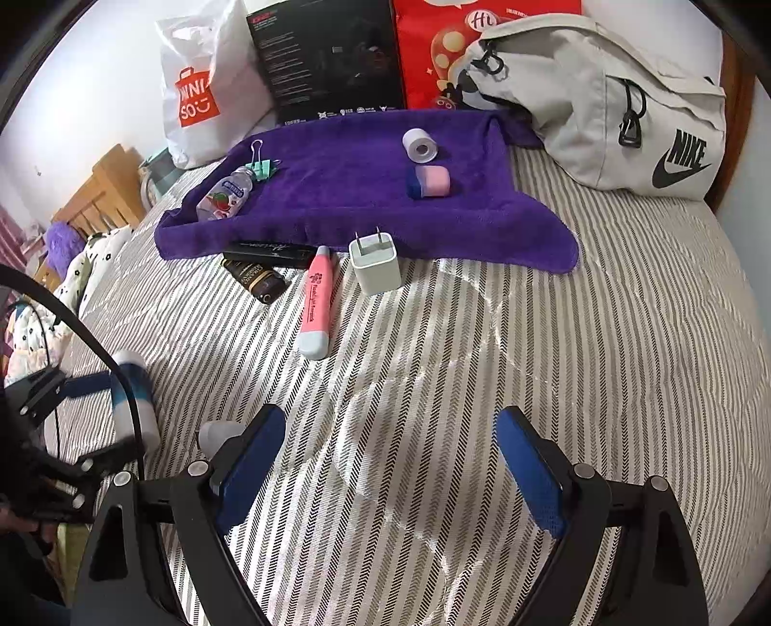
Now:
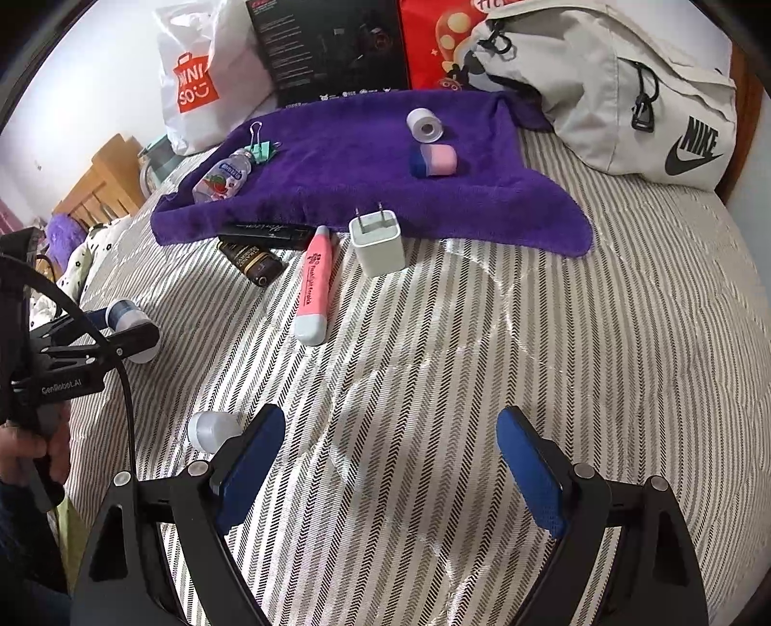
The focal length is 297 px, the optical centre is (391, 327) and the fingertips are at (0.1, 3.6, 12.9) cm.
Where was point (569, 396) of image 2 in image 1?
[554, 404]
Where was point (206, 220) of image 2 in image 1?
[210, 238]
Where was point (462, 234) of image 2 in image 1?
[455, 255]
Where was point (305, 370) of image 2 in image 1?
[309, 382]
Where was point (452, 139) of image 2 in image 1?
[446, 159]
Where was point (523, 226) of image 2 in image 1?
[512, 246]
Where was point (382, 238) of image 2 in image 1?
[380, 260]
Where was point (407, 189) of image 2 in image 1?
[403, 213]
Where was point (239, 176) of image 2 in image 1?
[241, 194]
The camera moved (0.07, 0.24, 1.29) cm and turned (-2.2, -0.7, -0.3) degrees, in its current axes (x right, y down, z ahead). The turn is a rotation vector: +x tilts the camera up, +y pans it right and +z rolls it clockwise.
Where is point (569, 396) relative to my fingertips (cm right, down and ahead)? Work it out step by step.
Same point in image 1: (554, 404)
Lens distortion: too large to triangulate
Depth ≈ 12.2 cm
Right of the camera ≈ 8.6 cm
Down from the camera ≈ 3.3 cm
Offset = (right, down, depth) - fingertips = (8.6, 3.3, 12.2) - (0.1, 3.6, 12.9) = (8.5, -0.3, -0.7) cm
If I closed now, would that point be between the fingertips? no
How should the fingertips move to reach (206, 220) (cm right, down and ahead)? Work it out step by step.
Same point in image 1: (210, 238)
Lens distortion: too large to triangulate
Depth ≈ 20.5 cm
Right of the camera ≈ -15.8 cm
Down from the camera ≈ -9.1 cm
Offset = (right, down, depth) - fingertips = (-15.8, -9.1, 20.5) - (0.1, 3.6, 12.9) = (-15.9, -12.7, 7.6) cm
If I closed now, would that point be between the fingertips? no
